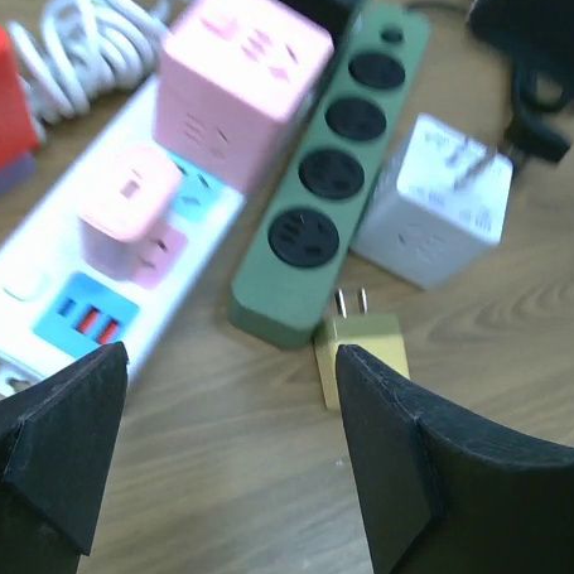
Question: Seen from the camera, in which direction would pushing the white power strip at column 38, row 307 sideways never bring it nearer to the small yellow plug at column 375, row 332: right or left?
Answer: Left

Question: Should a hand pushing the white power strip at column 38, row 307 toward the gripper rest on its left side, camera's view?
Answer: Yes

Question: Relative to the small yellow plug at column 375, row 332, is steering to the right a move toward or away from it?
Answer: Toward

